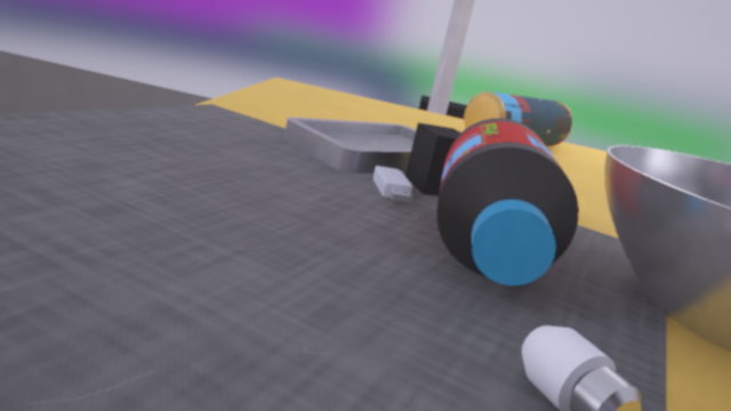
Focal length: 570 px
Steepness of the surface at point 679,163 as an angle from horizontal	81 degrees
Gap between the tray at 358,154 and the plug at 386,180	1 cm
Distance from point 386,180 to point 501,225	14 cm
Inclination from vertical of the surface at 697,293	39 degrees
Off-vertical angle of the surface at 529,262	0 degrees
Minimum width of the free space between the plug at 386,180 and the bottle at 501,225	2 cm
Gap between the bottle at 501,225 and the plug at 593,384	3 cm
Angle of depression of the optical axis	18 degrees
